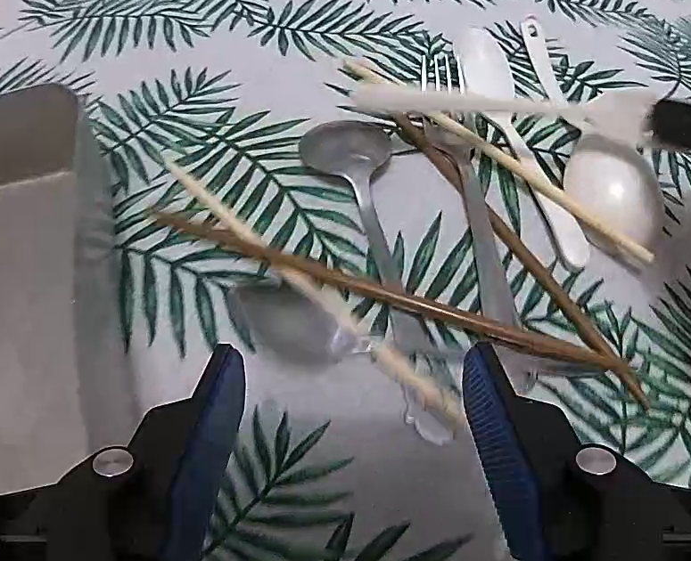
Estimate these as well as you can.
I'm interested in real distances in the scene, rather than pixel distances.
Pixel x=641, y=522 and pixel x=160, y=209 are 23 centimetres apart.
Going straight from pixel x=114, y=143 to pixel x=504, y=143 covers 20 centimetres.
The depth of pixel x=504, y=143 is 27 centimetres.
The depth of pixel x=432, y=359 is 20 centimetres.
